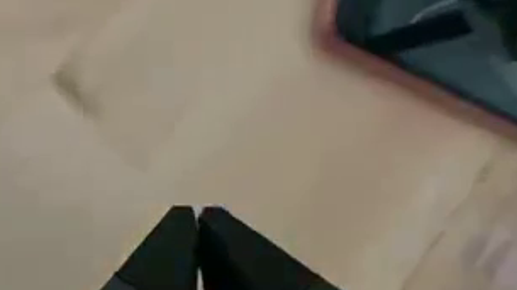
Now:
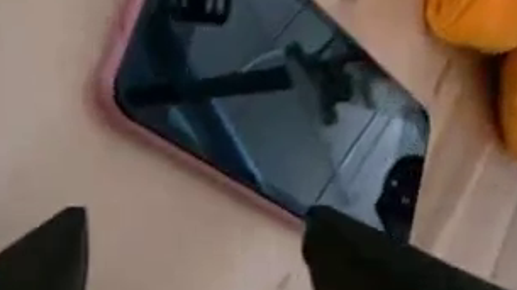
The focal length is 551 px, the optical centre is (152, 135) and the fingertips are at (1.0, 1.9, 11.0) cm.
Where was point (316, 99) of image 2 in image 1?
[498, 36]
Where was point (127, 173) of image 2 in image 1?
[347, 86]
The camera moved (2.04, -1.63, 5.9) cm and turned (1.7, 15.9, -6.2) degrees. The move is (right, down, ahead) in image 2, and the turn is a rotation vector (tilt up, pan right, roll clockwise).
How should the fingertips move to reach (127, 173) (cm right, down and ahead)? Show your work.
Same point in image 1: (347, 86)
Lens distortion: small
Corrected for the turn = (347, 86) rotated by (-1.7, -15.9, 6.2) degrees = (190, 117)
Shift in x = 190 − 127 = 63 px
Pixels from centre = 190 − 152 = 38 px
Depth = (focal length × move right − pixels from centre × move ahead) ÷ shift = (551 × 2.04 − 38 × 5.9) ÷ 63 = (1124.04 − 224.2) ÷ 63 = 899.84 ÷ 63 = 14.3 cm
Right of the camera = (x − centre x) × depth ÷ focal length = (127 − 152) × 14.3 ÷ 551 = -0.6 cm
Down from the camera = (y − centre y) × depth ÷ focal length = (173 − 135) × 14.3 ÷ 551 = 1.0 cm
From the fingertips = (right, down, depth) − fingertips = (-0.6, 1.0, 14.3) − (1.0, 1.9, 11.0) = (-1.6, -0.9, 3.3) cm
Is that point where the fingertips would close? no
